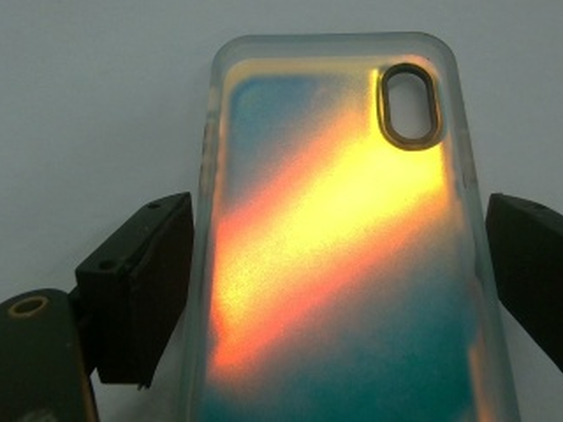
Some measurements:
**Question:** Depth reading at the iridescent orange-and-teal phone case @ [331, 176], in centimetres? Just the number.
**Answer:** 9.2

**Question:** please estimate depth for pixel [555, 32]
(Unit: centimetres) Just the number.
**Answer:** 13.6

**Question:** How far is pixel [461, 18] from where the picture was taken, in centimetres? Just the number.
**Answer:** 13.9

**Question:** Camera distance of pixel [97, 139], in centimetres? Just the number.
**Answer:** 12.1

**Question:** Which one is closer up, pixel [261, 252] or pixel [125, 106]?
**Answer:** pixel [261, 252]

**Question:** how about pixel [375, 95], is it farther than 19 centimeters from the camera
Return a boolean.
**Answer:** false

